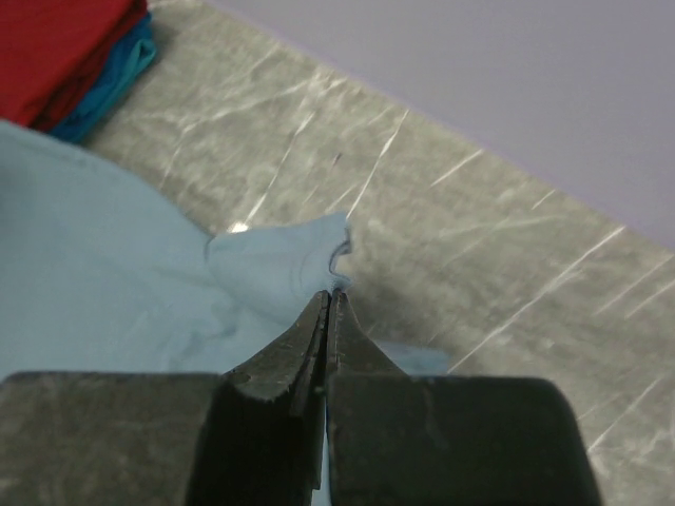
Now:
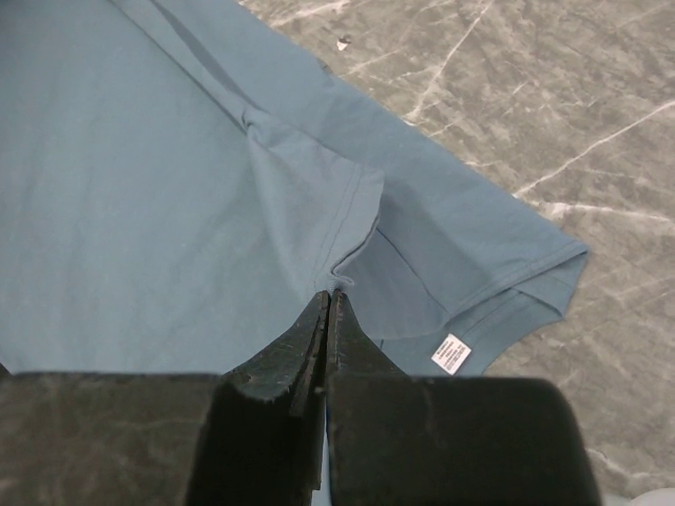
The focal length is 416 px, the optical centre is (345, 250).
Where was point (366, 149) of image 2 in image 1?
hidden
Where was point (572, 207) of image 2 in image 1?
hidden
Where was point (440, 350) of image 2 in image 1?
out of view
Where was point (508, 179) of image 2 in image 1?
hidden
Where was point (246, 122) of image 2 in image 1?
hidden
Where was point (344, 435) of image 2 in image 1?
on the gripper
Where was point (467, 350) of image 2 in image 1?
out of view
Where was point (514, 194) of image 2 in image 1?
hidden
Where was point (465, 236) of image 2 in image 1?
hidden
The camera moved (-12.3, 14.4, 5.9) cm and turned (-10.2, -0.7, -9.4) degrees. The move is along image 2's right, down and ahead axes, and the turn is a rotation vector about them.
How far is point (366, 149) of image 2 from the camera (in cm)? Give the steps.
Same point in image 1: hidden, so can't triangulate
Depth by eye: about 35.4 cm
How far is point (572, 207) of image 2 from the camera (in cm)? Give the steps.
Same point in image 1: hidden, so can't triangulate
Depth by eye: about 32.4 cm
